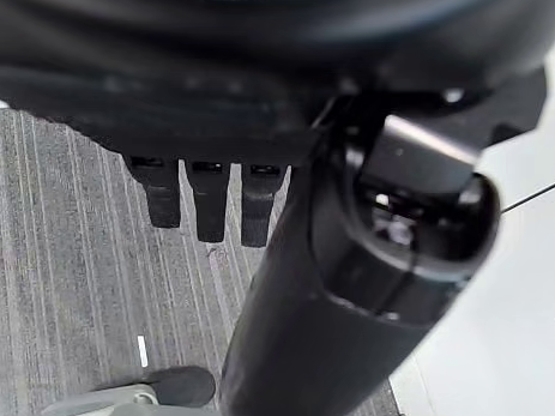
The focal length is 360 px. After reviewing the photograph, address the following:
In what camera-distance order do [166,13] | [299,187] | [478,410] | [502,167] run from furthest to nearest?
[478,410] → [502,167] → [299,187] → [166,13]

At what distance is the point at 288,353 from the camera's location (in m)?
0.067

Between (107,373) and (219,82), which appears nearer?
(219,82)

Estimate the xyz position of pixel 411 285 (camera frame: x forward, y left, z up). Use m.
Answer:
(0.056, -0.020, -0.012)

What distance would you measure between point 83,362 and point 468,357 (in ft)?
1.918

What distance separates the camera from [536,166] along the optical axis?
398 mm

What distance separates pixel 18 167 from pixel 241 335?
71.5cm

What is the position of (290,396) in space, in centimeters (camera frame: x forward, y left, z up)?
(7.3, -0.3, -3.9)

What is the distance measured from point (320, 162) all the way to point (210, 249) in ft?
2.086

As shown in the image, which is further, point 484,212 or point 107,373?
point 107,373

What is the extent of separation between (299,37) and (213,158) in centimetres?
4.4

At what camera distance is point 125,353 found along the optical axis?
569 millimetres

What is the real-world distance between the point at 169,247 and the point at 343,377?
0.628 m

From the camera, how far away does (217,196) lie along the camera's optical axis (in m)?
0.138

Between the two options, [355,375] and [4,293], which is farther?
[4,293]

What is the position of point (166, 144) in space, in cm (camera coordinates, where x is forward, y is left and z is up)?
(8.1, 2.5, 1.4)

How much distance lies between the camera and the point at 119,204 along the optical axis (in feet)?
2.159

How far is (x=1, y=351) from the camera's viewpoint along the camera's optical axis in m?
0.519

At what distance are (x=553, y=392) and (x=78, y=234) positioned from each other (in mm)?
710

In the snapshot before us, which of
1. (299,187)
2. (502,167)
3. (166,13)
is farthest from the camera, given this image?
(502,167)

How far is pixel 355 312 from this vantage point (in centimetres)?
5.9

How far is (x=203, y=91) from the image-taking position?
56 millimetres

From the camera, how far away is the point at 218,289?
65.7 cm
